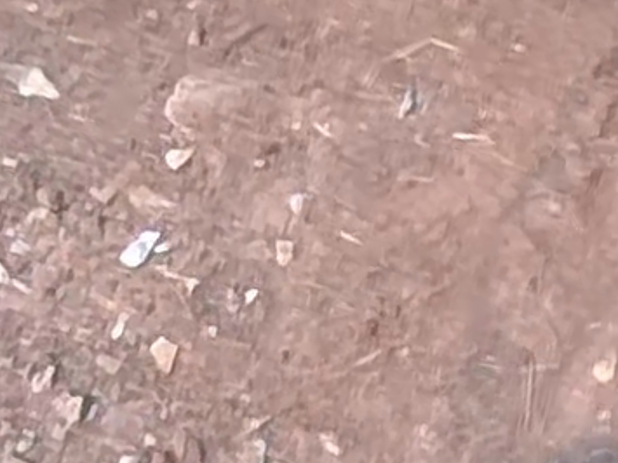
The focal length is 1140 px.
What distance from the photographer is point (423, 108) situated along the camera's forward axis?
131.0cm

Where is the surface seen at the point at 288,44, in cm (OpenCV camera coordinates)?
(-2.1, -22.3, 139.9)

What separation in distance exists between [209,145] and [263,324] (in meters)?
0.232

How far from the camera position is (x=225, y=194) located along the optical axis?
4.145ft

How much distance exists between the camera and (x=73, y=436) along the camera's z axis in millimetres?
1138

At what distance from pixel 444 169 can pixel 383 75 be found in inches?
5.94

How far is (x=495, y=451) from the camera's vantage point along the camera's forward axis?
110.4 centimetres

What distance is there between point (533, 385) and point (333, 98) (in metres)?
0.415

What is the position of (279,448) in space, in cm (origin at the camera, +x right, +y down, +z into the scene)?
(-2.6, 21.1, 111.9)

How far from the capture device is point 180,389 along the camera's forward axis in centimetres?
115.6

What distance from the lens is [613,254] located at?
3.956 ft

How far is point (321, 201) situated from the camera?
1256 mm

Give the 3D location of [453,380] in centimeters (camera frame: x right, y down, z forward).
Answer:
(14.6, 14.9, 113.4)

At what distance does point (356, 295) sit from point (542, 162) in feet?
0.852

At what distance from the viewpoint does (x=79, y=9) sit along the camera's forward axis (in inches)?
58.11

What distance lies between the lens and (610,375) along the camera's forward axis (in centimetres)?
113.5
